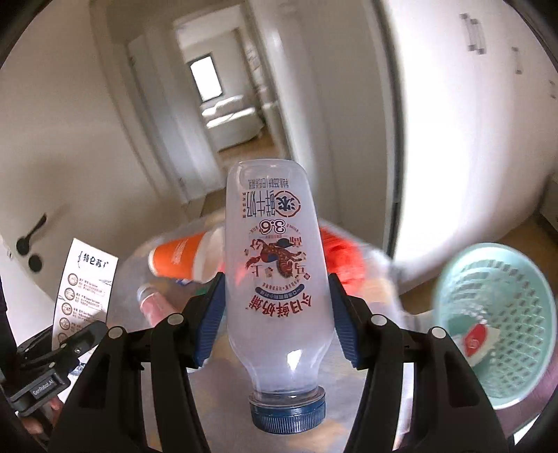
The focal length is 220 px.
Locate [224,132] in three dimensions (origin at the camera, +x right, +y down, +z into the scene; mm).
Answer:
(-929, -1586, 3301)

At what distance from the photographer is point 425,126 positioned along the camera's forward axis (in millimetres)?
375

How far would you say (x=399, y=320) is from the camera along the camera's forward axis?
0.201m

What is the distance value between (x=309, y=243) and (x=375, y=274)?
0.181 meters

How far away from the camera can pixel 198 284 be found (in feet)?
1.019

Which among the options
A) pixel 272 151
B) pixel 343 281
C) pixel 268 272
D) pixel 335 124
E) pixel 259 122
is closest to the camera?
pixel 268 272

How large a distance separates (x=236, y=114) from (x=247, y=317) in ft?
13.194

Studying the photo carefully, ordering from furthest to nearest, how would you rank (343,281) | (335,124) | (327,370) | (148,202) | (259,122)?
(259,122)
(148,202)
(335,124)
(343,281)
(327,370)

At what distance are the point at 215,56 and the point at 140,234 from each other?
4712 mm

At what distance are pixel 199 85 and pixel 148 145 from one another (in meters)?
4.124

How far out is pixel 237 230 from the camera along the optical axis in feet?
0.375

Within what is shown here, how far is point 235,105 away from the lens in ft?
12.801

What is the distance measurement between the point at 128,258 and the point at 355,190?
0.820 m

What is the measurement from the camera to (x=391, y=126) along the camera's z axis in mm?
411

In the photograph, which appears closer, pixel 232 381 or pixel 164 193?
pixel 232 381

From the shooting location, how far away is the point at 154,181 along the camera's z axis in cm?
104.9

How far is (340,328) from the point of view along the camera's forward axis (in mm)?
87

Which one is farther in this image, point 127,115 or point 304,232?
point 127,115

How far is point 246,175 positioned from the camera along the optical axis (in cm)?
13.0

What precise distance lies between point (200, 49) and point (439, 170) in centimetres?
525.0

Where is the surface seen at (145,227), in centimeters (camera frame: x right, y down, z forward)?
(-65.3, 0.5, 90.6)

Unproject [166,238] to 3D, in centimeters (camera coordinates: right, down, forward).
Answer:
(-25.0, 2.7, 43.0)

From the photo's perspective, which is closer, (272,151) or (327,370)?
(327,370)
